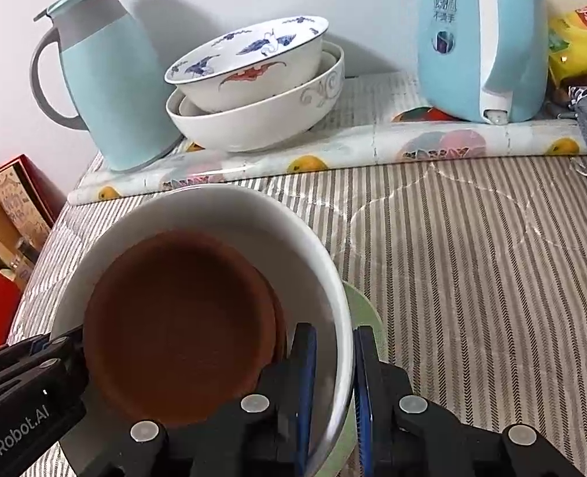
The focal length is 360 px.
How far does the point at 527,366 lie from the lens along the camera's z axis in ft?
0.585

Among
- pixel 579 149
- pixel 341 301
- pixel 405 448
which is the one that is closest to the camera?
pixel 405 448

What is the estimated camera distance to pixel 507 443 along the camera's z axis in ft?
0.187

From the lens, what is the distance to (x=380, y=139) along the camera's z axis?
30.2cm

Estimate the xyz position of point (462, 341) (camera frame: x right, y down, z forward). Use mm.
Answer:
(107, 66, 203)

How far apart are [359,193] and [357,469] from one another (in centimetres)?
21.6

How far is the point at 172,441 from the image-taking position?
0.230ft

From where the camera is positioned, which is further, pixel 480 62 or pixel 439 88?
pixel 439 88

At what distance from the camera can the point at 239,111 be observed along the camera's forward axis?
0.285 meters

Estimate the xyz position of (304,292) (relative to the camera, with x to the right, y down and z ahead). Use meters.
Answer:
(0.004, 0.019, 0.123)

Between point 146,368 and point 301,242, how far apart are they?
0.240 feet

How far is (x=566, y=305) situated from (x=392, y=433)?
205 millimetres

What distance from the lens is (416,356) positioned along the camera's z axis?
20.7 centimetres

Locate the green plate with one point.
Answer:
[366,317]

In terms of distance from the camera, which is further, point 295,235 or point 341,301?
point 295,235

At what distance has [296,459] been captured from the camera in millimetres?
65

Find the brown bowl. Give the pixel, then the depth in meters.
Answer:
(176, 330), 0.128 meters

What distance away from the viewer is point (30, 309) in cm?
33.4

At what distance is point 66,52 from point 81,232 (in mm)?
215
